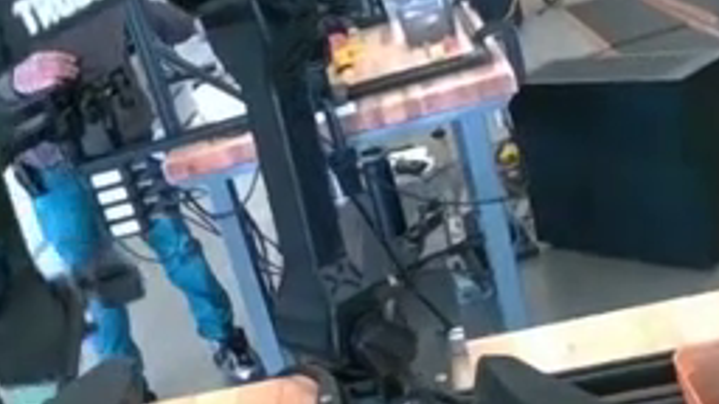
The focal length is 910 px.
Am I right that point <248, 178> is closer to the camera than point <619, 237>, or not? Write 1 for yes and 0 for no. 1
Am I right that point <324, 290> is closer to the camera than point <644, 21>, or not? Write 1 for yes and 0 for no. 1
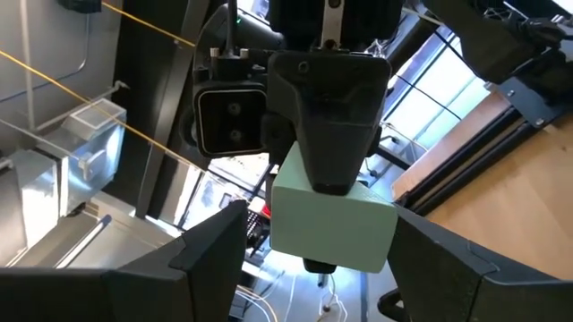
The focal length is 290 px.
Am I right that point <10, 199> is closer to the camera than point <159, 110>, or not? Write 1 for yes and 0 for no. 1
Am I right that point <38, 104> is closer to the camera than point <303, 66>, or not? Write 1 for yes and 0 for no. 0
